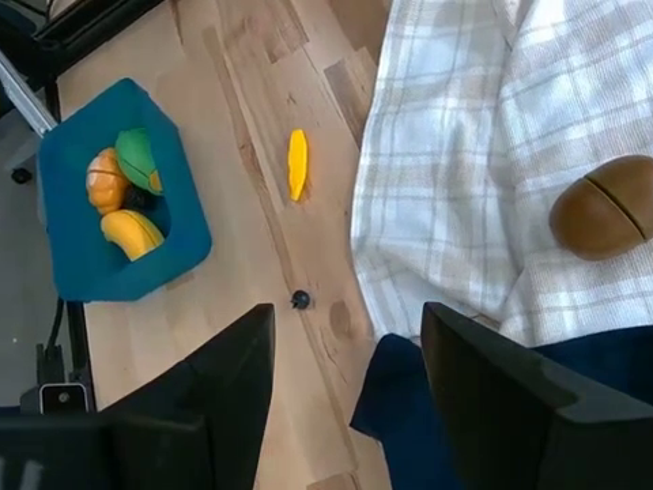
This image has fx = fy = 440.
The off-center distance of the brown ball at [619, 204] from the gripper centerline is 6.1 inches to the right.
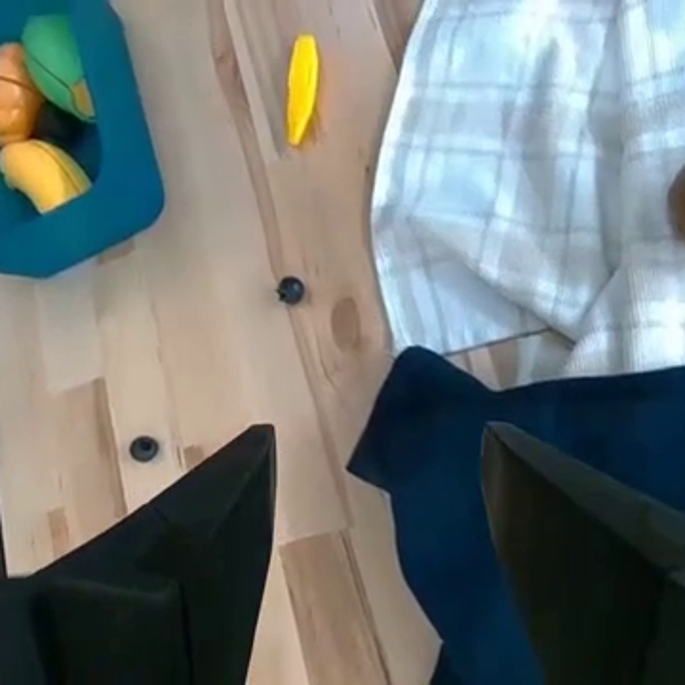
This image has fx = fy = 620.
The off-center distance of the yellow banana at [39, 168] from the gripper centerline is 7.4 inches to the left.
